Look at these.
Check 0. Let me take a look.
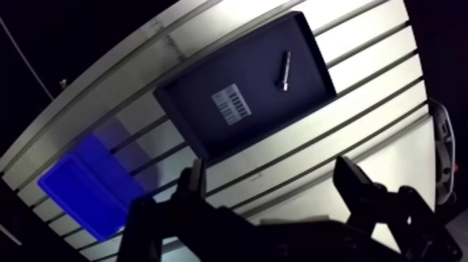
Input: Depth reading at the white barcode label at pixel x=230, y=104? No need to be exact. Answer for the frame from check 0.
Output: 36 cm
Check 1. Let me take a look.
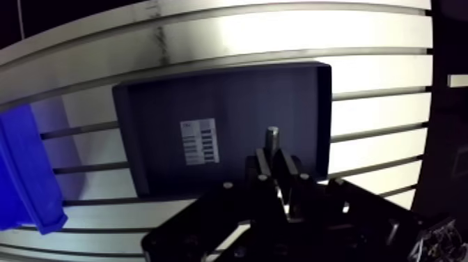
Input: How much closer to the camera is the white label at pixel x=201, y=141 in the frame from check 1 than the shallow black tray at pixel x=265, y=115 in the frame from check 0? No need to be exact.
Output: 9 cm
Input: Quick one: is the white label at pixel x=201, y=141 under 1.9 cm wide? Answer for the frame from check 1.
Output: No
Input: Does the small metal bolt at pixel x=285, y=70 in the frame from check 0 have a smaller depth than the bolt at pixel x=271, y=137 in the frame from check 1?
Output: No
